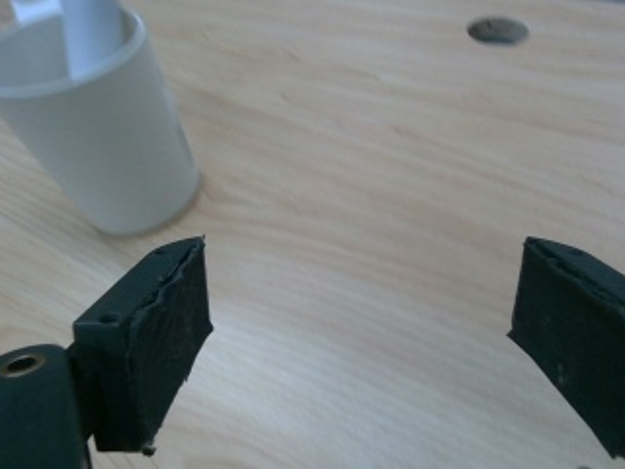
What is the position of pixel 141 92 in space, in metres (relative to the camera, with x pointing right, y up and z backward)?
(-0.077, 0.064, -0.193)

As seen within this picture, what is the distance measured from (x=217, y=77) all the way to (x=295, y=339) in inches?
9.49

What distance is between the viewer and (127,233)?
244 mm

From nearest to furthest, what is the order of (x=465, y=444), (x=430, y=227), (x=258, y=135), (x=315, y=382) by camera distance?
1. (x=465, y=444)
2. (x=315, y=382)
3. (x=430, y=227)
4. (x=258, y=135)

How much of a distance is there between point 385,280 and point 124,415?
6.19 inches

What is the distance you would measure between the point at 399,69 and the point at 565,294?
288 millimetres

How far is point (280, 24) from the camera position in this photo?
0.395 metres

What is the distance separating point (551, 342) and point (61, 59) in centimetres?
24.3

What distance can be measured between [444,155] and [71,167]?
0.676 feet

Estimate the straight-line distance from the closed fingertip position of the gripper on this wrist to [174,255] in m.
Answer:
0.047

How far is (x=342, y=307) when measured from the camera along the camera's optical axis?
0.666ft

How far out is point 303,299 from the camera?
208mm

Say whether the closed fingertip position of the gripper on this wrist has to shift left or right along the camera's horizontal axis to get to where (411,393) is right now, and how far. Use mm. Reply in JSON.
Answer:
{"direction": "right", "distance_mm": 29}

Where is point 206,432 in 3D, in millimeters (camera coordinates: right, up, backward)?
(-43, -81, -174)

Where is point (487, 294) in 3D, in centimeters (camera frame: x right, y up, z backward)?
(8.3, -2.8, -19.9)

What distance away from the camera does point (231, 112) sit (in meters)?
0.313

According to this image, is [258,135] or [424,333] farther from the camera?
[258,135]

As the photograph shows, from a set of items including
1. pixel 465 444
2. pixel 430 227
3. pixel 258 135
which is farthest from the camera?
pixel 258 135

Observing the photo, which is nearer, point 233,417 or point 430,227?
point 233,417

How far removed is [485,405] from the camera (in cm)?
16.9

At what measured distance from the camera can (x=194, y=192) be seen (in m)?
0.252

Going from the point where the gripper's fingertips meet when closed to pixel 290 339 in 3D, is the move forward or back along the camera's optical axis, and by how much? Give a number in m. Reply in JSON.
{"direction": "forward", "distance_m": 0.084}

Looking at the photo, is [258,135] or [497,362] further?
[258,135]

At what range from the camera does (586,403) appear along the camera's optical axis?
0.243 feet

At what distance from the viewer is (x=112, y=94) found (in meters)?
0.183

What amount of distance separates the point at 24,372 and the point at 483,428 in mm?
159

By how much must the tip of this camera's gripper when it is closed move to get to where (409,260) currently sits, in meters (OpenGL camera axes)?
(0.037, -0.007, -0.103)
